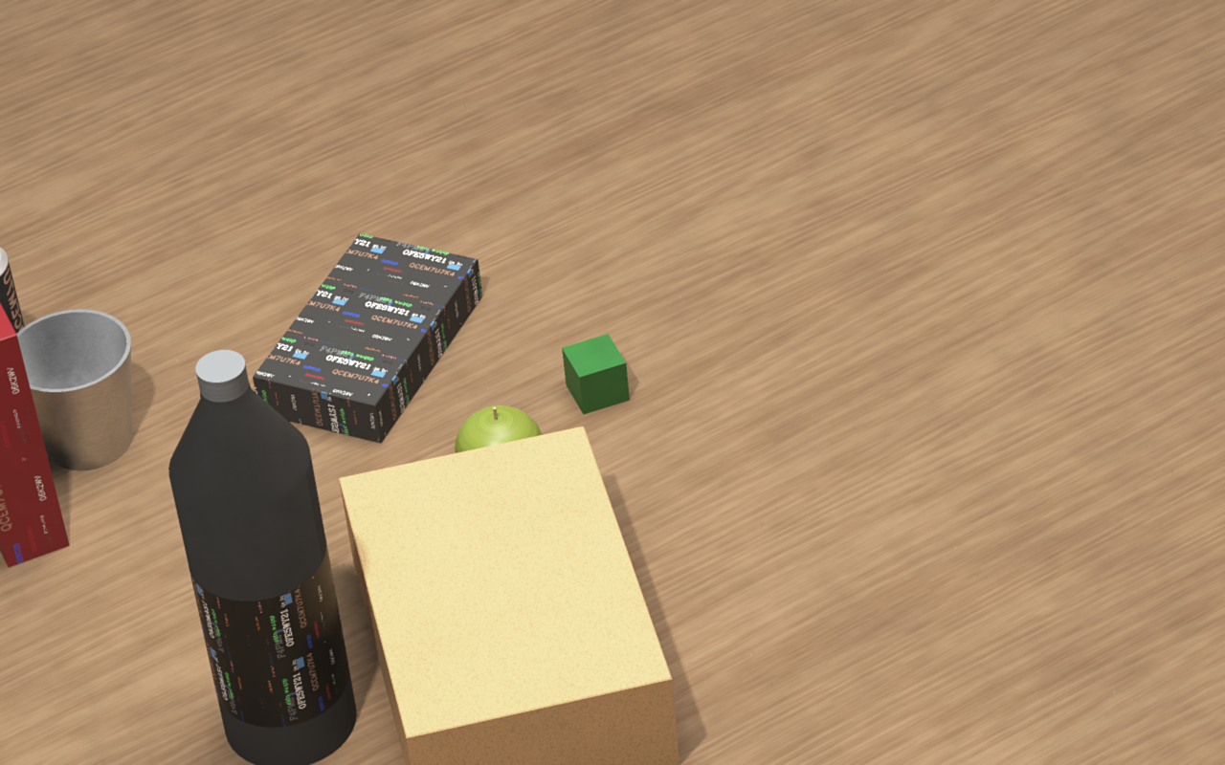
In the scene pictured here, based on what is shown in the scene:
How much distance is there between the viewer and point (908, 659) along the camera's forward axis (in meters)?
2.241

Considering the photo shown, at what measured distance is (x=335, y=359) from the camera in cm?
245.8

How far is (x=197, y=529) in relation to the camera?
207.8 centimetres

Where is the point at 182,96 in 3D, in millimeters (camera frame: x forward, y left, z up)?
(2784, 354, 236)

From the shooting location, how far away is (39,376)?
2.452 metres

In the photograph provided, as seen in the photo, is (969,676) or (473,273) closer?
(969,676)

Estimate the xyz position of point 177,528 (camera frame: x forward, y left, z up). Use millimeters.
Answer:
(2390, 307, -103)

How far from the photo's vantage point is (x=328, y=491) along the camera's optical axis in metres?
2.407

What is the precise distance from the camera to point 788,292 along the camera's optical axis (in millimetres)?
2536

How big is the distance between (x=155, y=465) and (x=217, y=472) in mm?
401

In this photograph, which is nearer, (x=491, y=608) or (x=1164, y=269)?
(x=491, y=608)

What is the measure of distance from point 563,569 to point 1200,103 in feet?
2.494

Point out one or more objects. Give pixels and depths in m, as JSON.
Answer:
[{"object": "box", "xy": [369, 337], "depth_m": 2.474}, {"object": "bottle", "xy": [261, 573], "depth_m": 2.092}]

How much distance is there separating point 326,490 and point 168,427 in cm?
14.3

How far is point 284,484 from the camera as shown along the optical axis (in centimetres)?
206.3

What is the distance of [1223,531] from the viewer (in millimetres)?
2310

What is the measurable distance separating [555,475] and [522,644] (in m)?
0.159

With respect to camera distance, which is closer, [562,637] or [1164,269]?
[562,637]
